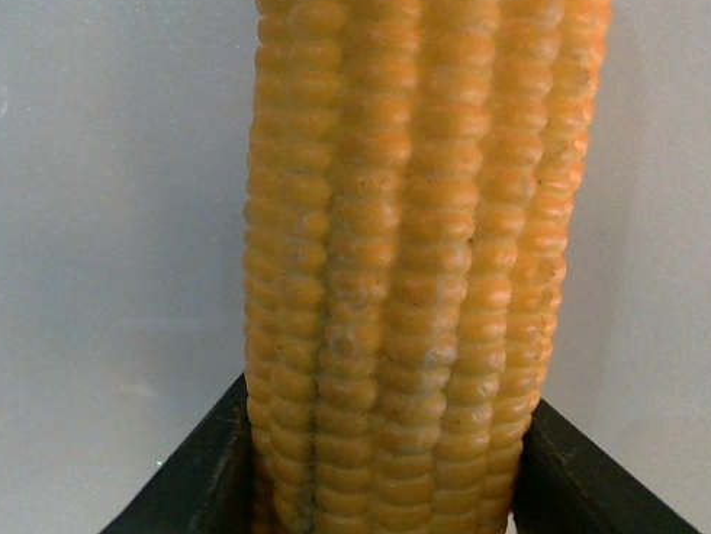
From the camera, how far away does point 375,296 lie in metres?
0.068

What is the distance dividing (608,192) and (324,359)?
0.247 ft

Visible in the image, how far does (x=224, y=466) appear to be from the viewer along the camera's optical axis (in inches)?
2.84

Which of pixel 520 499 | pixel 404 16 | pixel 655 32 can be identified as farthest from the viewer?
pixel 655 32

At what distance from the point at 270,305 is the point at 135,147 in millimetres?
68

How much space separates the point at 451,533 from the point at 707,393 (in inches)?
2.97

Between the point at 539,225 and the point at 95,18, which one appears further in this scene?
the point at 95,18

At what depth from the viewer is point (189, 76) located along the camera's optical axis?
0.118 meters

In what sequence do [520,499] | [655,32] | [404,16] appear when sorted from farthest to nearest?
1. [655,32]
2. [520,499]
3. [404,16]

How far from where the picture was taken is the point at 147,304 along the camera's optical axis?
12.8 cm

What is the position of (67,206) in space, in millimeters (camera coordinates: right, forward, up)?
(-64, 125, 13)

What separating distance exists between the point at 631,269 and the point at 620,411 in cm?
3.1

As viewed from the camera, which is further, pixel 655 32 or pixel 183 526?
pixel 655 32

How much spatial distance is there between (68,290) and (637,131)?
0.411 ft

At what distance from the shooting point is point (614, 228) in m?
0.118

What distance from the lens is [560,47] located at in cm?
6.5

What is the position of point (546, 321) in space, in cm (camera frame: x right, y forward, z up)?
(2.4, 7.4, -0.7)

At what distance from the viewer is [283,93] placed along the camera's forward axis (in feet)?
0.223

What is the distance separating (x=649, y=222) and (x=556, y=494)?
64 mm

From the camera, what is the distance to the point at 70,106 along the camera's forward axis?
0.397ft

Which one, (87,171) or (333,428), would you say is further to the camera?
(87,171)

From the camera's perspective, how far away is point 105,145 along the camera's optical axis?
122mm

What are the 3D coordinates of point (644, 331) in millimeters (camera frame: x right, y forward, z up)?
(60, 121, -13)
